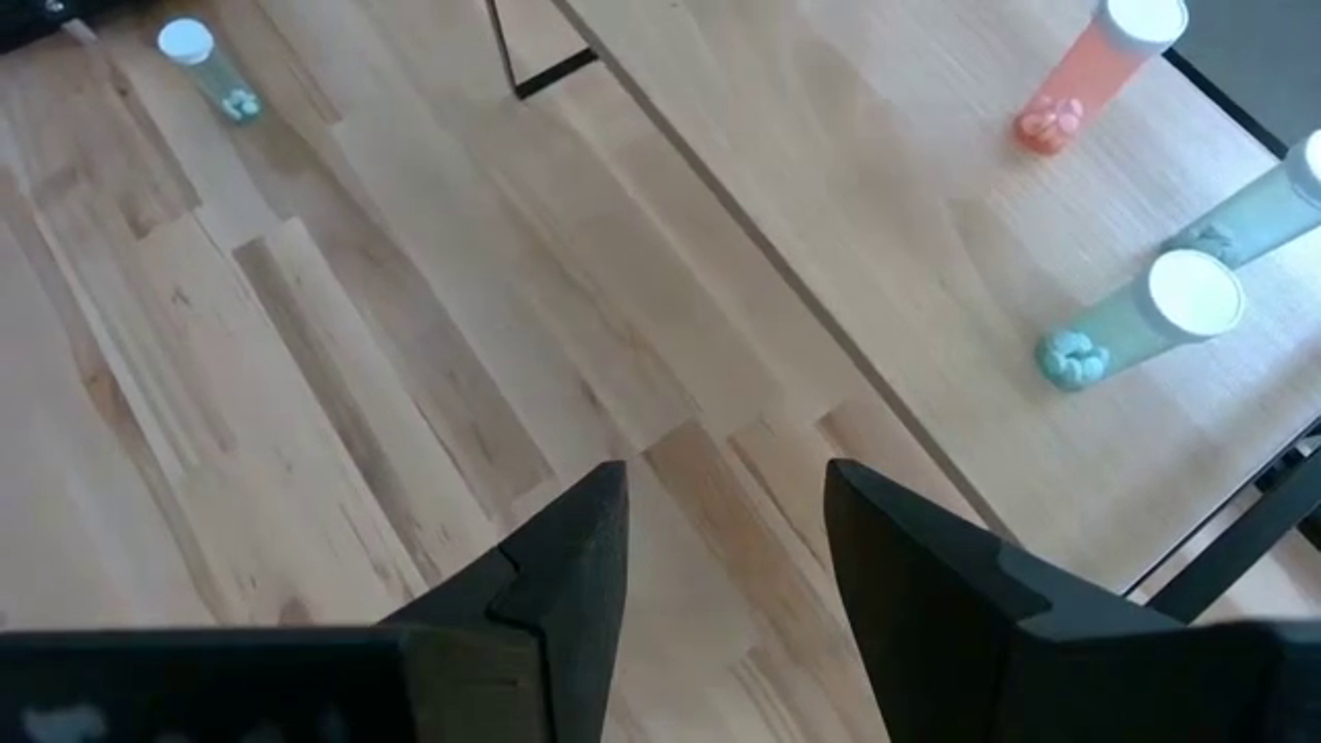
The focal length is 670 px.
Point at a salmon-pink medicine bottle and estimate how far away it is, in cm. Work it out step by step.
Location: (1080, 81)
Edges: (1076, 44), (1118, 89)
Apparent span = √((1118 − 1076)² + (89 − 44)²) = 62 px
Physical span ≈ 2.1 cm
Distance from the camera = focal length × physical span ÷ apparent span = 670 × 2.1 ÷ 62 = 22.7 cm
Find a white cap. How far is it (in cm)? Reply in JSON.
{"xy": [186, 42], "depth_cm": 37.7}
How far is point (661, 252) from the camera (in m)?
0.41
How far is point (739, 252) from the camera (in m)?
0.41
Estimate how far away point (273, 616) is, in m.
0.34
